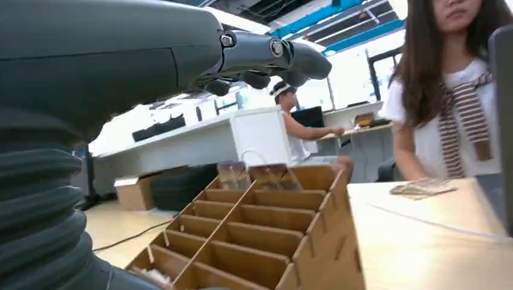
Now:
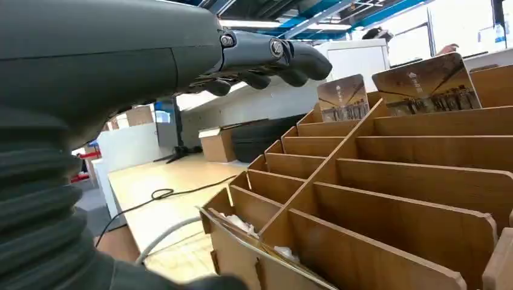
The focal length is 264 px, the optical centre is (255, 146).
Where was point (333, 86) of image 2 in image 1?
[228, 166]
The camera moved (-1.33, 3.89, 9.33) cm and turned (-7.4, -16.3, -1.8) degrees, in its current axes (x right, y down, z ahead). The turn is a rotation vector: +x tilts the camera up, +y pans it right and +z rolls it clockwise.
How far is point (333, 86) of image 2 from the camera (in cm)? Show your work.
Same point in image 1: (228, 166)
Lens distortion: small
With the camera's turn undone = (228, 166) rotated by (7.4, 16.3, 1.8) degrees = (304, 132)
Parallax in y = 132 − 86 = 46 px
Pixels from centre = 132 − 146 = -14 px
Depth = (focal length × move down − pixels from centre × move ahead) ÷ parallax = (264 × 3.89 − (-14) × 9.33) ÷ 46 = (1026.96 − (-130.62)) ÷ 46 = 1157.58 ÷ 46 = 25.2 cm
